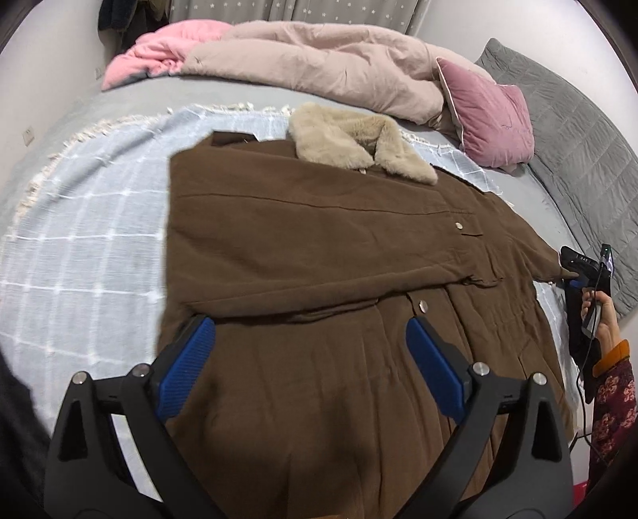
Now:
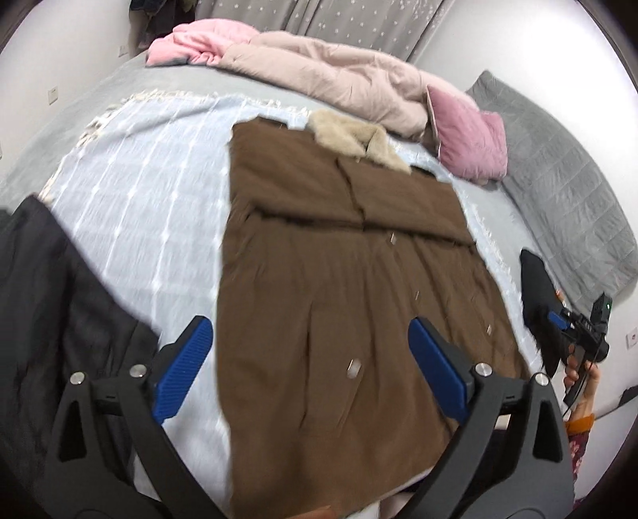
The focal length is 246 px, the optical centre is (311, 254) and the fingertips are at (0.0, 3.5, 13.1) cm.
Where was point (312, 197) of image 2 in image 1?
[289, 268]
